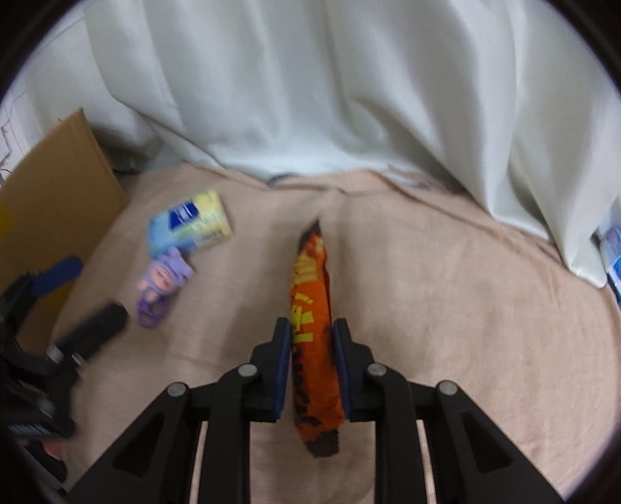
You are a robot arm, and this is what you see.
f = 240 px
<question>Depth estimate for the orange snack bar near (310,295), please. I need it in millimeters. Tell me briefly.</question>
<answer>125 millimeters or so.</answer>
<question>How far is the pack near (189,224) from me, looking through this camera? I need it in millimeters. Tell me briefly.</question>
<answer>Depth: 167 millimeters.</answer>
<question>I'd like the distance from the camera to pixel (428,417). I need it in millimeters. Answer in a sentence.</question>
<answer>It's 64 millimeters away.</answer>
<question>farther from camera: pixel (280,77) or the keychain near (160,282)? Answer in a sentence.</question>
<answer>Pixel (280,77) sits farther back.</answer>
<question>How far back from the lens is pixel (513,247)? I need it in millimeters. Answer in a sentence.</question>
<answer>The depth is 159 millimeters.</answer>
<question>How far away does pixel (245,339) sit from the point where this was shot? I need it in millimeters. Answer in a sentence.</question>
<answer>Its depth is about 138 millimeters.</answer>
